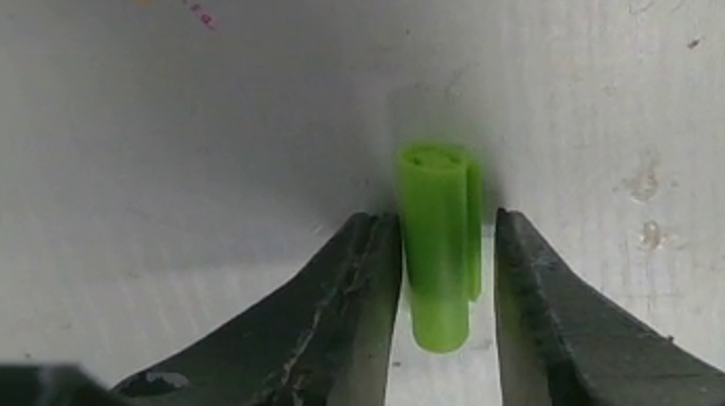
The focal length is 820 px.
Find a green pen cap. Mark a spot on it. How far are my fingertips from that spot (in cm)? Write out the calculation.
Where the fingertips would meet: at (440, 228), depth ≈ 14.9 cm
Green pen cap: at (436, 173), depth ≈ 13.9 cm
Ahead = object depth − fingertip depth = 13.9 − 14.9 = -1.0 cm
Right of the fingertips ≈ -0.1 cm
Down from the fingertips ≈ -1.0 cm
Total distance = √(ahead² + right² + down²) = √((-1.0)² + (-0.1)² + (-1.0)²) = 1.4 cm
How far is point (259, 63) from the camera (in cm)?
13.4
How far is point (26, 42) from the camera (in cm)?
12.7
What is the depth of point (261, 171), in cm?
14.3
